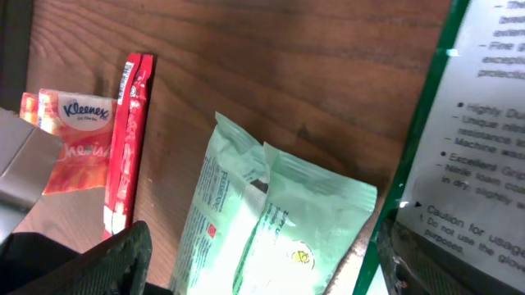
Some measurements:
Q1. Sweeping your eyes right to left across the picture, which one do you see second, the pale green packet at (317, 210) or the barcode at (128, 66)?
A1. the barcode

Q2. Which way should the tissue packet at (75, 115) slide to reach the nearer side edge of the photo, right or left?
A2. left

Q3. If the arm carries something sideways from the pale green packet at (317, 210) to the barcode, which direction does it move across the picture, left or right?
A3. left

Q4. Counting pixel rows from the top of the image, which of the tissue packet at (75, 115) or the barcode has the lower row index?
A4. the barcode

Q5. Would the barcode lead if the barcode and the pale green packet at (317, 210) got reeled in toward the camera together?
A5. no

